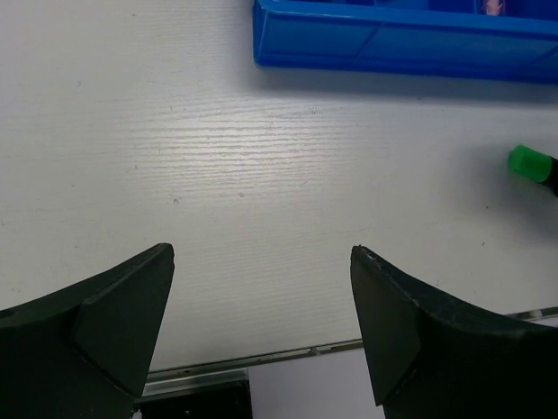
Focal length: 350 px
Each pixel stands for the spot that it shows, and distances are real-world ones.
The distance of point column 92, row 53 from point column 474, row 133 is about 34.8 centimetres.
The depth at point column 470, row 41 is 27.4 centimetres.
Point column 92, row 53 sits 28.7 centimetres from the camera.
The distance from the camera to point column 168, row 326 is 28.0 centimetres.
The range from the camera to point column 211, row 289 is 28.8 centimetres.
